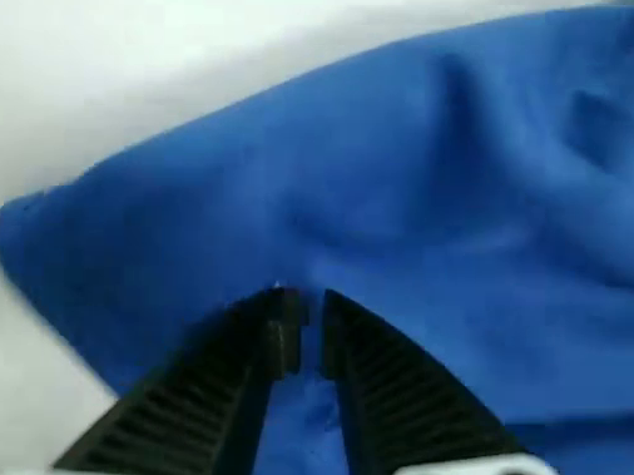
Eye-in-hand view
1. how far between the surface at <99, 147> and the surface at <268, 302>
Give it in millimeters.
50 millimeters
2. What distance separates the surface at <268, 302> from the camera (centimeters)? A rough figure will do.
12 centimeters
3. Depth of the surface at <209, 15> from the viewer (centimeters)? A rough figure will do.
11 centimeters
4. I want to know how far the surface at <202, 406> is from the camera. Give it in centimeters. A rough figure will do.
9 centimeters
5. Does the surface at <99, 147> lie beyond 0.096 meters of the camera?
Yes
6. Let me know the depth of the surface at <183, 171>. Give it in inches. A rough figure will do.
5 inches
